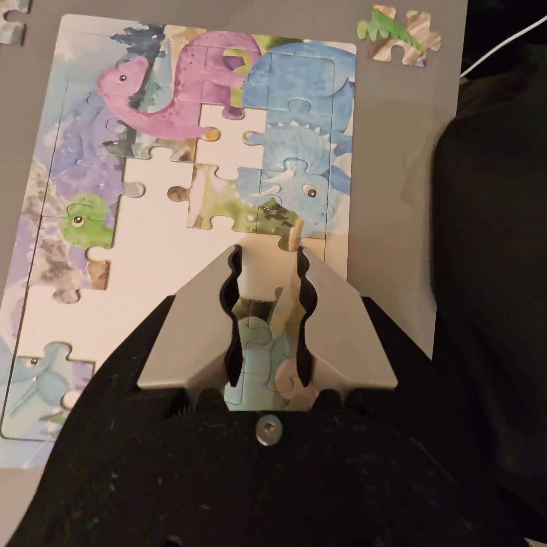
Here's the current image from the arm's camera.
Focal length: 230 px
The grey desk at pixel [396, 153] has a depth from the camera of 16.5 centimeters.
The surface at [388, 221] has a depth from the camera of 15.9 centimeters.
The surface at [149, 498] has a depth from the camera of 4.1 centimeters.
